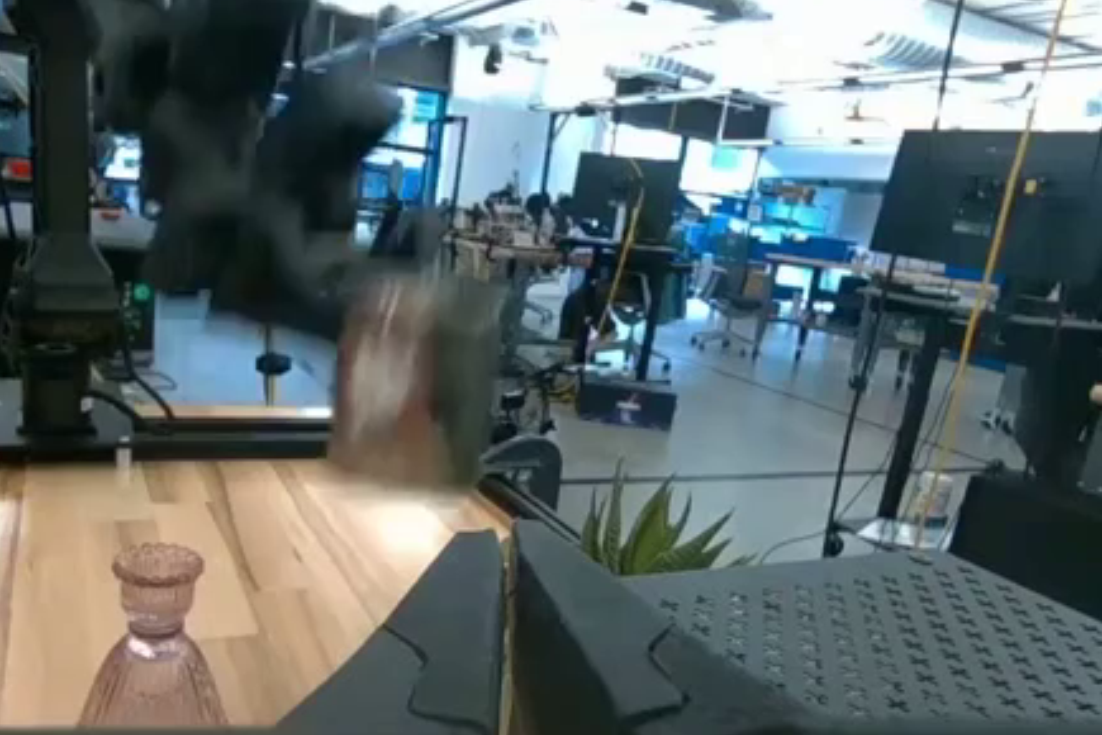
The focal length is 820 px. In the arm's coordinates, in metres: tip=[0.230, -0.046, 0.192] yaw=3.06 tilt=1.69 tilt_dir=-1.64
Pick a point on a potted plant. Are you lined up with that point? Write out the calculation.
Potted plant: at (644, 553)
Where the gripper would land if lowered straight down: below the image
Offset right in the image ≈ 0.112 m
Offset up in the image ≈ 0.284 m
Image right, in the arm's axes = (cos(yaw), sin(yaw)) = (cos(3.06), sin(3.06)) = (-0.997, 0.082)
Image up, in the arm's axes = (-sin(yaw), cos(yaw)) = (-0.082, -0.997)
Move = offset right × image right + offset up × image up = 0.112 × (-0.997, 0.082) + 0.284 × (-0.082, -0.997) = (-0.135, -0.274) m
New position = tip + move = (0.230, -0.046) + (-0.135, -0.274) = (0.095, -0.320) m
Distance to move = √((-0.135)² + (-0.274)²) = 0.305 m
Lined up (within 0.02 m)? 0.305 ≥ 0.02, so no
